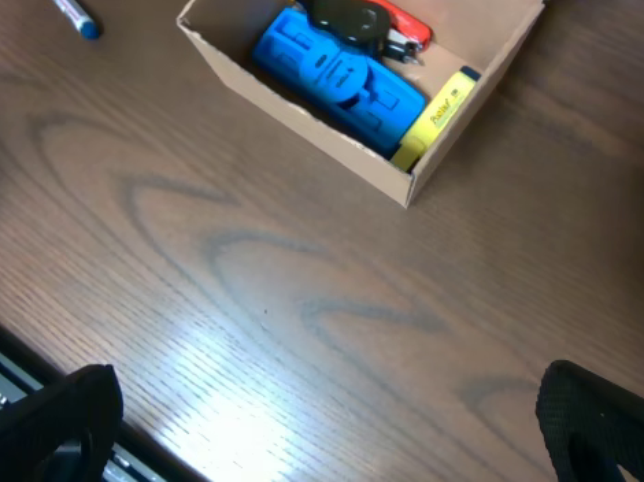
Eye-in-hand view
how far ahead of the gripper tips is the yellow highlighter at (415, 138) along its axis 273 millimetres
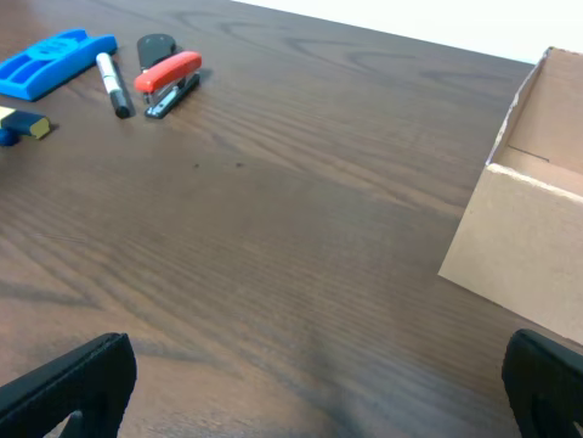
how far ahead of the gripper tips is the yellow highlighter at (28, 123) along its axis 289 millimetres
